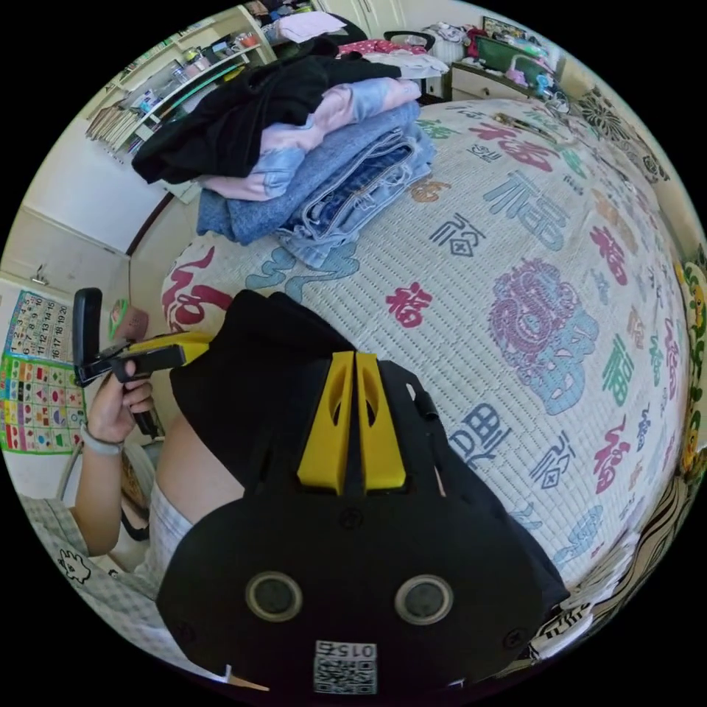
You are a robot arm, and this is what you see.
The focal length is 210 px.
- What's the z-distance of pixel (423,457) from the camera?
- 0.064m
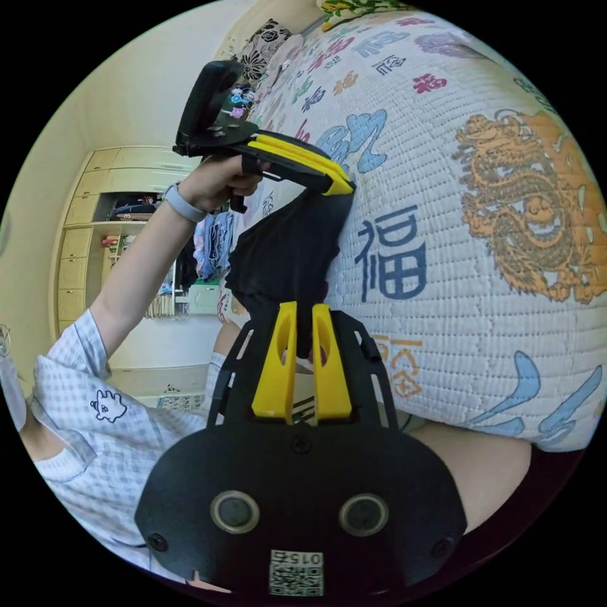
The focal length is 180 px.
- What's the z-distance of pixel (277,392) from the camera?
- 0.065m
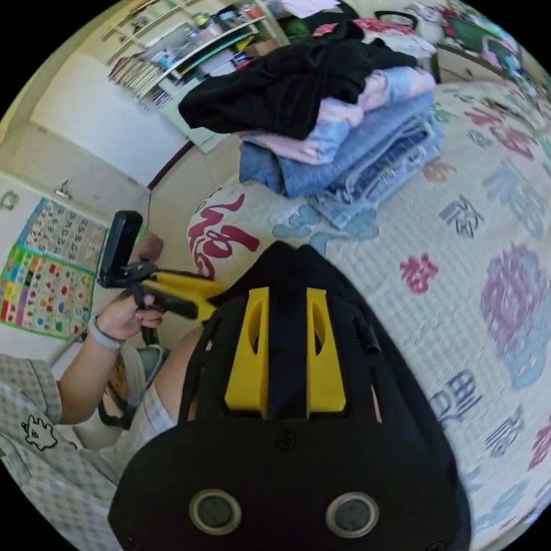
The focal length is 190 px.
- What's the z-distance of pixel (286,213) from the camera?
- 0.306m
